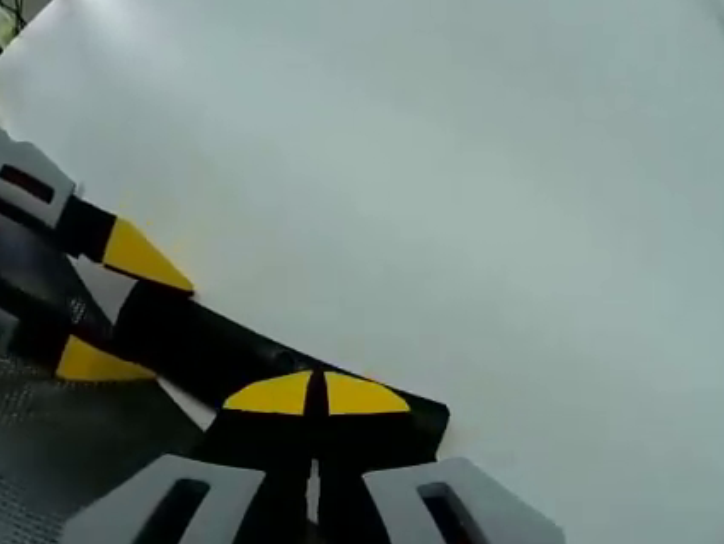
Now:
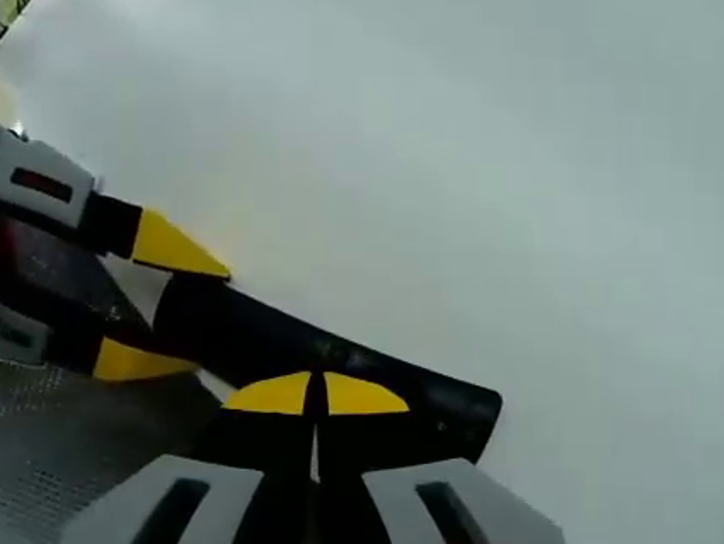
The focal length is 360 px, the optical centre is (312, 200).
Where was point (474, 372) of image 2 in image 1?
[423, 386]
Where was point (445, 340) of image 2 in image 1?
[395, 350]
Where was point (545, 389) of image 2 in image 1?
[502, 402]
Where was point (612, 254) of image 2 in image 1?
[567, 269]
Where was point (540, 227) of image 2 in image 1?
[491, 243]
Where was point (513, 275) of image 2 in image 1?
[464, 288]
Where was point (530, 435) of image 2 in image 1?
[488, 450]
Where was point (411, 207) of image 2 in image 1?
[364, 224]
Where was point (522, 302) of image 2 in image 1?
[473, 315]
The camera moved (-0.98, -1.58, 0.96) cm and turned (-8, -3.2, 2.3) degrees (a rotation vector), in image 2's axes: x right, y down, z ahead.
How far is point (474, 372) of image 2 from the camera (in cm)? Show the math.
Match in image 1: (423, 386)
Lens distortion: too large to triangulate
Depth: about 12.3 cm
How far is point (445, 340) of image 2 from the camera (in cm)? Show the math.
Match in image 1: (395, 350)
Lens distortion: too large to triangulate
Depth: about 13.0 cm
